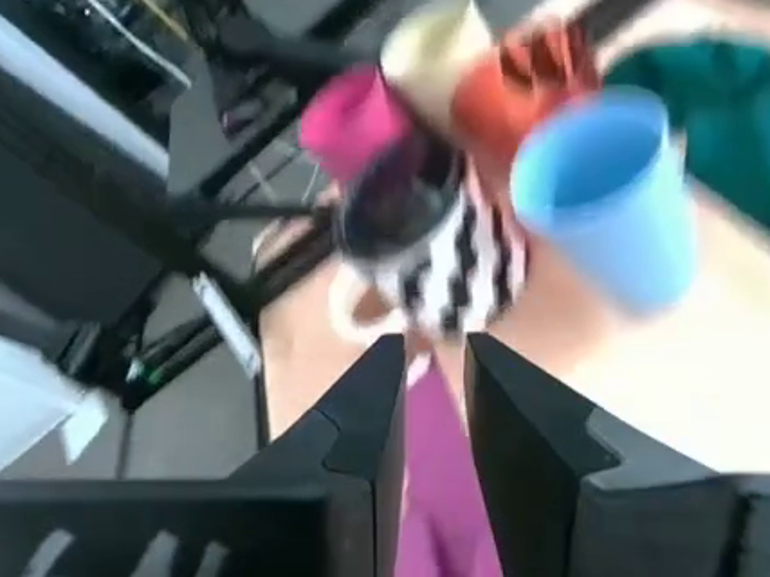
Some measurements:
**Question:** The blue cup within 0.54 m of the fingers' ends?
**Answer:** Yes

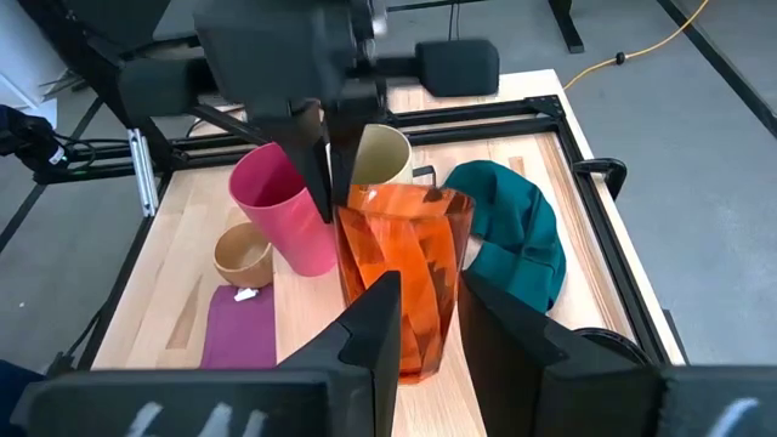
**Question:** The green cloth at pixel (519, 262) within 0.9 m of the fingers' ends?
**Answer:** Yes

